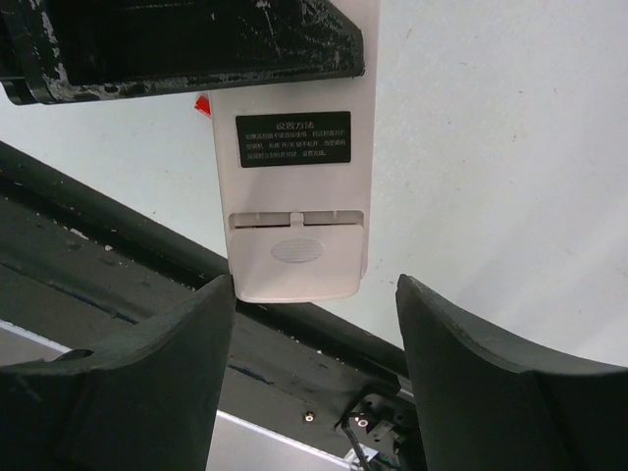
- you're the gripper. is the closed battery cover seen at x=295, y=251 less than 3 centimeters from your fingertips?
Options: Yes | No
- Yes
